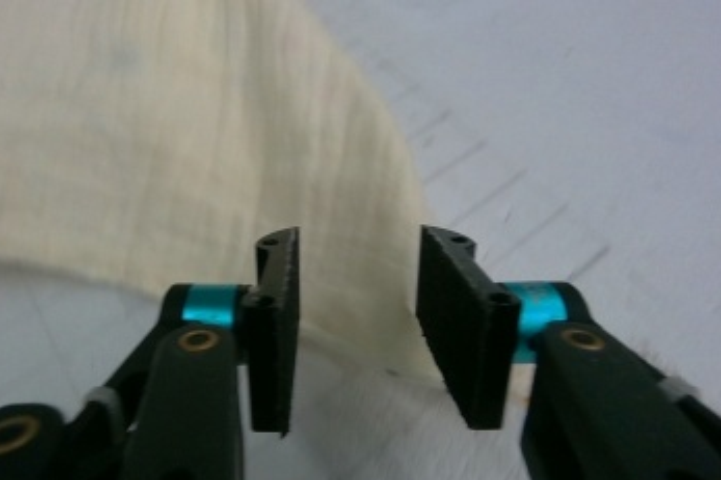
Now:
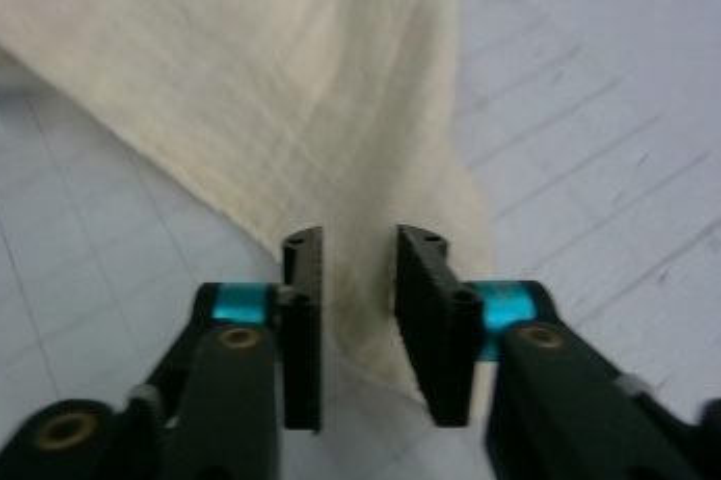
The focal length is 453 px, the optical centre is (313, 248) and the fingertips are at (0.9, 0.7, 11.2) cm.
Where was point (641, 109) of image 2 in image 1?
[505, 167]
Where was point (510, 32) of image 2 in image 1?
[386, 99]
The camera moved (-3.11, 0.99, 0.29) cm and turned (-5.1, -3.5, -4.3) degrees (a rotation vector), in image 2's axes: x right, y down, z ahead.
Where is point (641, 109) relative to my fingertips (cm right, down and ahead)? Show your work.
Match in image 1: (505, 167)
Lens distortion: small
Corrected for the turn = (505, 167) rotated by (5.1, 3.5, 4.3) degrees = (550, 138)
Disparity in x = 550 - 641 = -91 px
Pixels from centre = 550 - 313 = 237 px
Depth = (focal length * move right - pixels from centre * move ahead) / disparity = (453 * (-3.11) - 237 * 0.29) / (-91) = (-1408.83 - 68.73) / (-91) = -1477.56 / (-91) = 16.2 cm
Right of the camera = (x - centre x) * depth / focal length = (641 - 313) * 16.2 / 453 = 11.7 cm
Down from the camera = (y - centre y) * depth / focal length = (109 - 248) * 16.2 / 453 = -5.0 cm
Offset = (right, down, depth) - fingertips = (11.7, -5.0, 16.2) - (0.9, 0.7, 11.2) = (10.8, -5.7, 5.0) cm
Between the fingers? no
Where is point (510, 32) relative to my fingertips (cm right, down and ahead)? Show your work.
Match in image 1: (386, 99)
Lens distortion: small
Corrected for the turn = (386, 99) rotated by (5.1, 3.5, 4.3) degrees = (431, 58)
Disparity in x = 431 - 510 = -79 px
Pixels from centre = 431 - 313 = 118 px
Depth = (focal length * move right - pixels from centre * move ahead) / disparity = (453 * (-3.11) - 118 * 0.29) / (-79) = (-1408.83 - 34.22) / (-79) = -1443.05 / (-79) = 18.3 cm
Right of the camera = (x - centre x) * depth / focal length = (510 - 313) * 18.3 / 453 = 8.0 cm
Down from the camera = (y - centre y) * depth / focal length = (32 - 248) * 18.3 / 453 = -8.7 cm
Offset = (right, down, depth) - fingertips = (8.0, -8.7, 18.3) - (0.9, 0.7, 11.2) = (7.1, -9.4, 7.1) cm
Between the fingers? no
